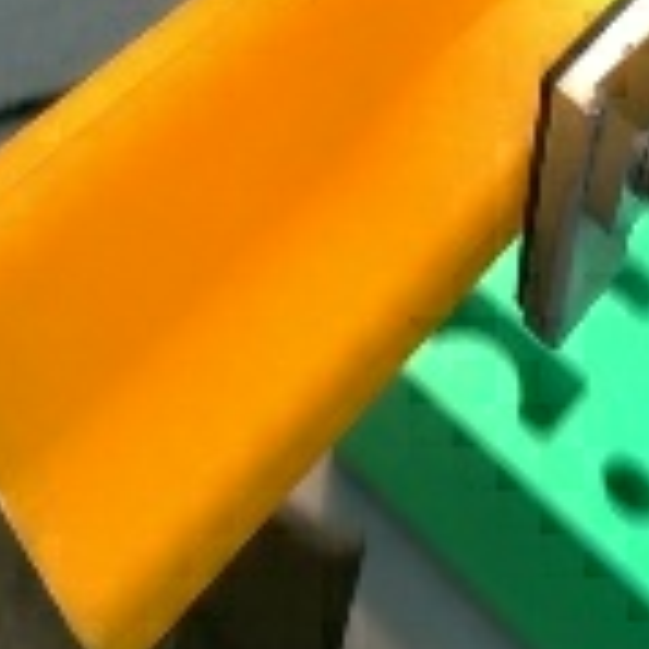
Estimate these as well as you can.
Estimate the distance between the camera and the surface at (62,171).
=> 104 mm.
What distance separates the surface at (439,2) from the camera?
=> 120 mm.
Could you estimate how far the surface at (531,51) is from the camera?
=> 122 mm.
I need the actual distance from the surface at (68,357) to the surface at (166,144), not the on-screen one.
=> 23 mm.
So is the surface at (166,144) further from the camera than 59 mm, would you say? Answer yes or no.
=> Yes.
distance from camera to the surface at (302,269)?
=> 109 mm.
